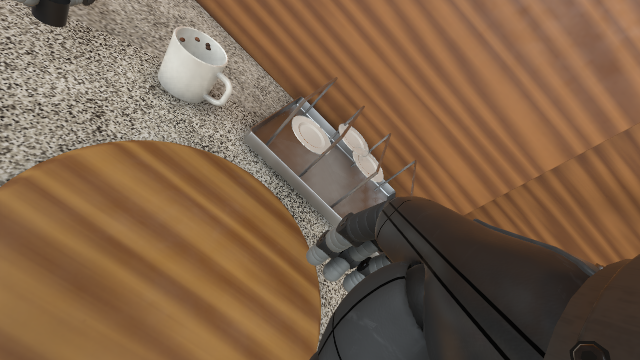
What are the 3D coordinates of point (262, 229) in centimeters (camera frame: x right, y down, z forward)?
(-8.8, 7.6, 44.5)

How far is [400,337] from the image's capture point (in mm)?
68

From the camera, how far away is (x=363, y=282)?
8.0 cm

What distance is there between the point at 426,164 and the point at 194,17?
26.31 inches

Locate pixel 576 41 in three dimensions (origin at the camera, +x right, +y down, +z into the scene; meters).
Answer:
(0.477, -0.258, 0.542)

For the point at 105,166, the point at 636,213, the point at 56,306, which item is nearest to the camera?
the point at 56,306

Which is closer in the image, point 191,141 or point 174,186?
point 174,186

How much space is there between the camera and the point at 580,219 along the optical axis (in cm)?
76.8

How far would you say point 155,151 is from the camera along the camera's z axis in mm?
403

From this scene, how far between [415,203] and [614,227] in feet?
3.217

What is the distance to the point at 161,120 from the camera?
18.08 inches

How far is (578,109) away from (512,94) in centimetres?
12.6

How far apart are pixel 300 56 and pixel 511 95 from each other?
48.1 cm

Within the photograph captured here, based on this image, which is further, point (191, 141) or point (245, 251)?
point (191, 141)

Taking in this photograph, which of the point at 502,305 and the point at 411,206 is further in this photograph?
the point at 411,206

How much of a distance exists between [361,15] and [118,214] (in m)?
0.593

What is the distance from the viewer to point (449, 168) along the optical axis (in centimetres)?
73.4

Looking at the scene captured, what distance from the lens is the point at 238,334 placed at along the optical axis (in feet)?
1.103

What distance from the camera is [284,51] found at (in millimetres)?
726

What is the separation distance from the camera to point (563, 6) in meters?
0.525

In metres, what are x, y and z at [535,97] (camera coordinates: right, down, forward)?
(0.447, -0.171, 0.604)

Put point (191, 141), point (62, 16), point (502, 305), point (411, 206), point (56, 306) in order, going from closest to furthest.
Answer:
1. point (502, 305)
2. point (411, 206)
3. point (62, 16)
4. point (56, 306)
5. point (191, 141)

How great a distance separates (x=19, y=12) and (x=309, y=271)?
1.818 ft
